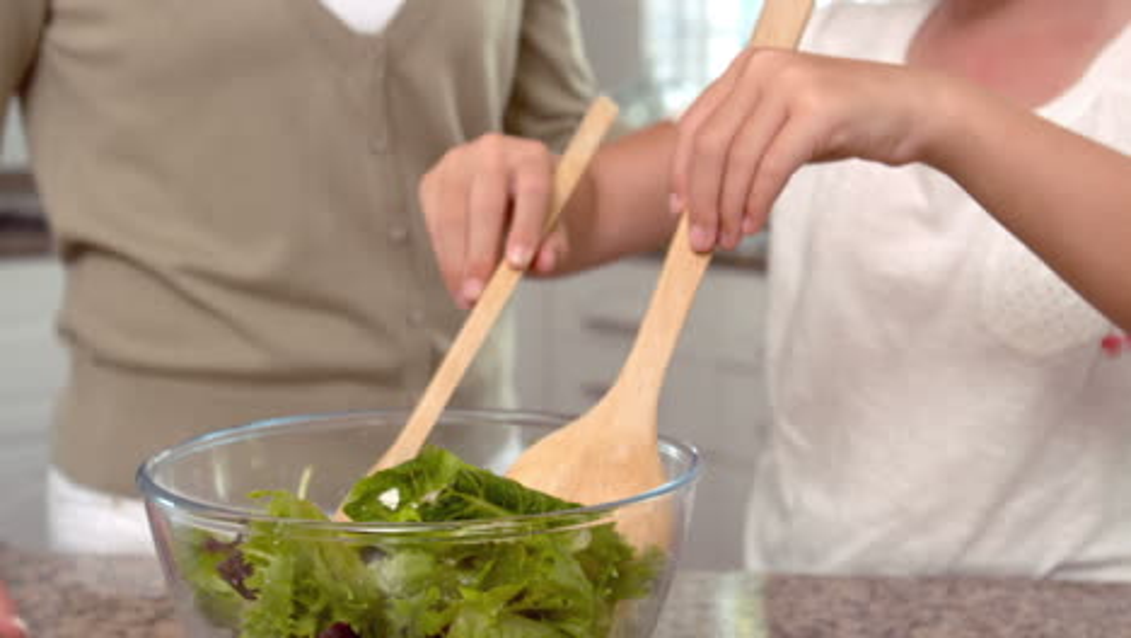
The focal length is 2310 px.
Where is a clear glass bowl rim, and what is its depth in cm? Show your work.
Pixel: (397, 414)
Edges: (136, 477), (697, 472)
Apparent span = sqrt((697 - 136)^2 + (477 - 472)^2) = 561 px
Actual span ≈ 24.0 cm
Depth = focal length * actual span / apparent span = 2310 * 24.0 / 561 = 98.8 cm
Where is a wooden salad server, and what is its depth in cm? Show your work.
Pixel: (494, 296)
Edges: (344, 518), (610, 102)
Apparent span = sqrt((610 - 344)^2 + (518 - 102)^2) = 494 px
Actual span ≈ 22.9 cm
Depth = focal length * actual span / apparent span = 2310 * 22.9 / 494 = 107.1 cm
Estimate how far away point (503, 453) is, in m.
1.035
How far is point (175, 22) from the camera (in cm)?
138.5
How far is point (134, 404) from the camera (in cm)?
143.8
